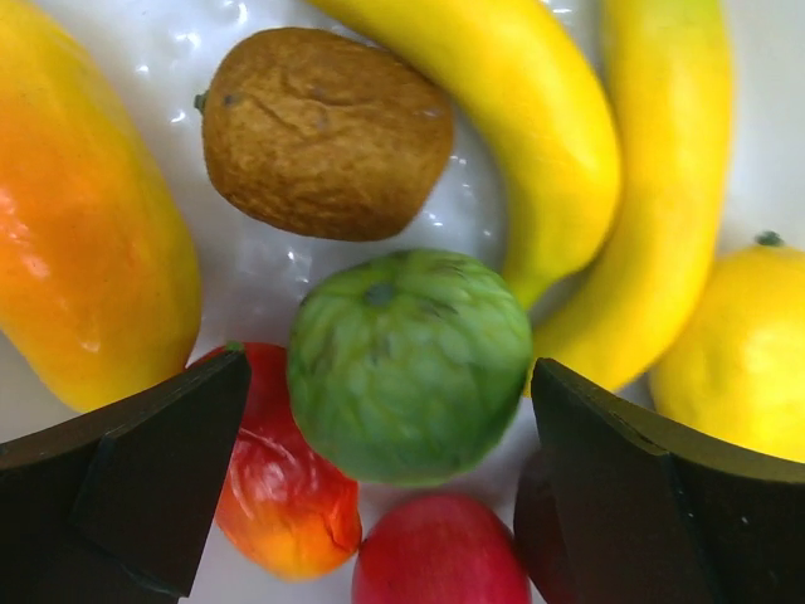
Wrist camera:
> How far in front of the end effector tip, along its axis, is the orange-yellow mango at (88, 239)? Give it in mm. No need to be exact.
10 mm.
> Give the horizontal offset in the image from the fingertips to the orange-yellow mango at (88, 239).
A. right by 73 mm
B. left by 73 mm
B
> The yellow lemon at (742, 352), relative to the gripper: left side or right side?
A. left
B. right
B
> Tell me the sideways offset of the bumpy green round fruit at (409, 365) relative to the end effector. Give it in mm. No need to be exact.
Right by 7 mm.
